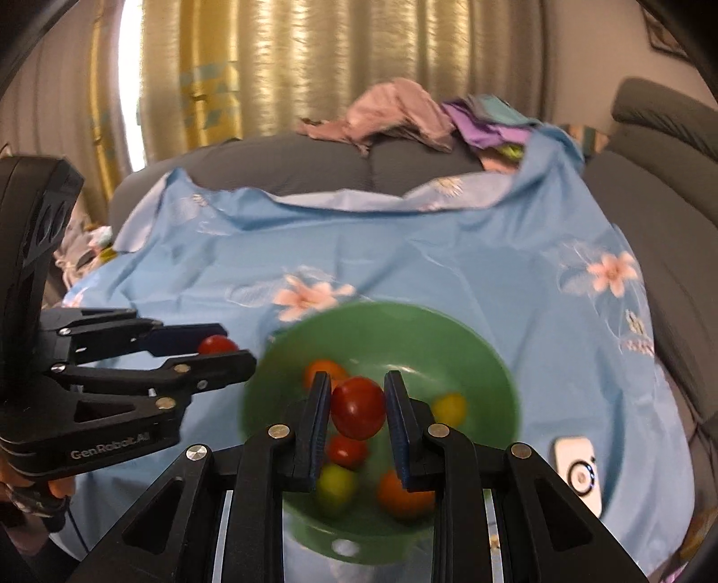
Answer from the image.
Input: Between the spot at pixel 265,317 and the spot at pixel 297,450, how far is it? Measure in centimeters. Round it. Return JSON.
Output: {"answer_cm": 28}
Input: i need the depth for the spot at pixel 437,359
Measure in centimeters. Round it. Return JSON.
Output: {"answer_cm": 26}
Input: If I'm looking through this camera, how far away is the spot at pixel 297,450? Measure in centimeters. Round it. Return JSON.
Output: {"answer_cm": 7}
Input: camera to the spot at pixel 147,297 distance pls
Measure in centimeters. Round it. Return JSON.
Output: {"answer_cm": 35}
Input: Say the depth of the spot at pixel 386,402. Measure in centimeters. Round it. Return JSON.
Output: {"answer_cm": 11}
Input: Estimate how far from the lens the spot at pixel 340,142 is. Measure in centimeters. Round it. Return JSON.
Output: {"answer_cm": 57}
Input: Which is nearer to us in this shot, the spot at pixel 259,264 or the spot at pixel 265,317? Return JSON.
Output: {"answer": "spot at pixel 265,317"}
